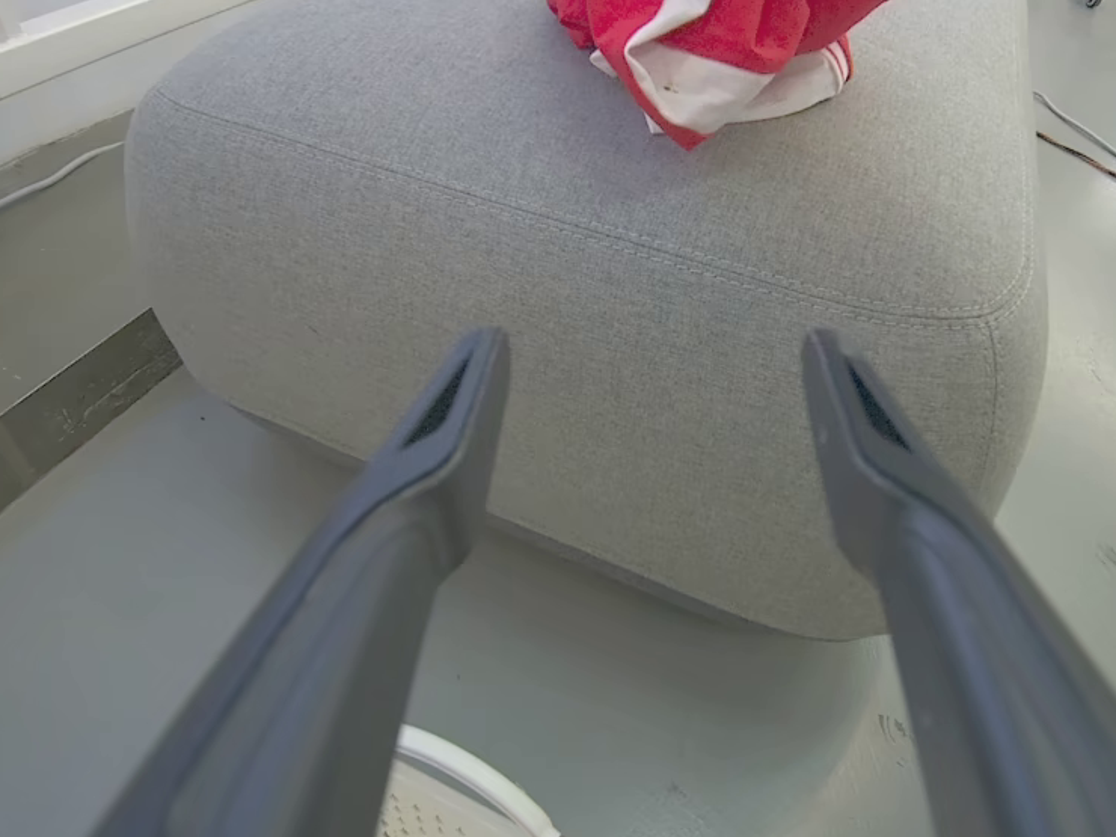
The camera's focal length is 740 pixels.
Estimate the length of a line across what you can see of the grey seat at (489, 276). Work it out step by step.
Real size ≈ 51.8 cm
Opposite edges: (151, 301), (1041, 237)
Size in pixels = sqrt((1041 - 151)^2 + (301 - 237)^2) = 892 px
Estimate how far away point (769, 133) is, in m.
0.370
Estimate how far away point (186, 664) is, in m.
0.467
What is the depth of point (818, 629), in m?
0.411
